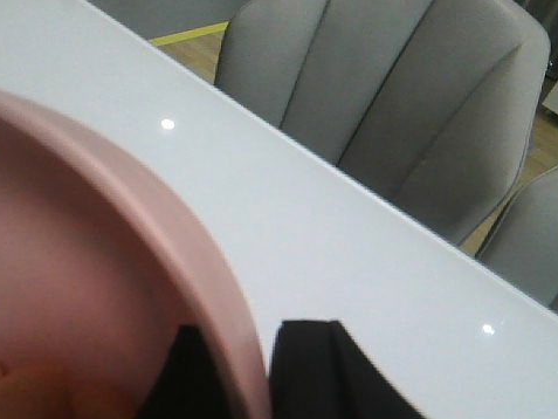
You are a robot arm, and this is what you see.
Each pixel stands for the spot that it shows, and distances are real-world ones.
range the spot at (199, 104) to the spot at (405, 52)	337 millimetres
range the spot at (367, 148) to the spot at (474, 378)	469 millimetres
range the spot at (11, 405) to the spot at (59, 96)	523 millimetres
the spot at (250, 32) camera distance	823 millimetres
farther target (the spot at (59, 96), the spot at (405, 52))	the spot at (405, 52)
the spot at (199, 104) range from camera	667 millimetres
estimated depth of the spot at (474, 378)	475 millimetres
